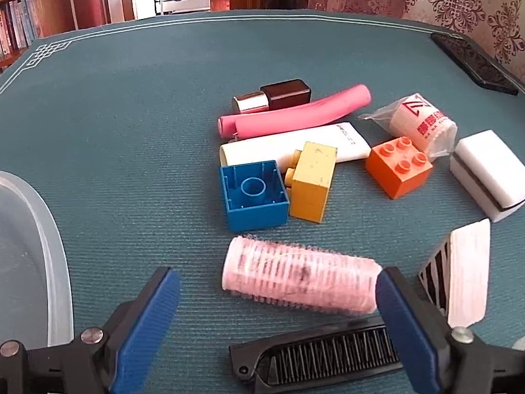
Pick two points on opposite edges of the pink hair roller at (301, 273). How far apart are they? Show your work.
Real size ≈ 2.4 cm
Endpoints: (296, 306), (306, 248)
Size in pixels = √((306 - 296)² + (306 - 248)²) = 59 px
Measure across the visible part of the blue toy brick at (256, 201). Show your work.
Real size ≈ 3.6 cm
Endpoints: (250, 162), (260, 228)
Size in pixels = √((260 - 250)² + (228 - 162)²) = 67 px
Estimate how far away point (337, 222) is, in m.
0.17
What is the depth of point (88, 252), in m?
0.15
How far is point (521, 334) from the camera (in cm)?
12.3
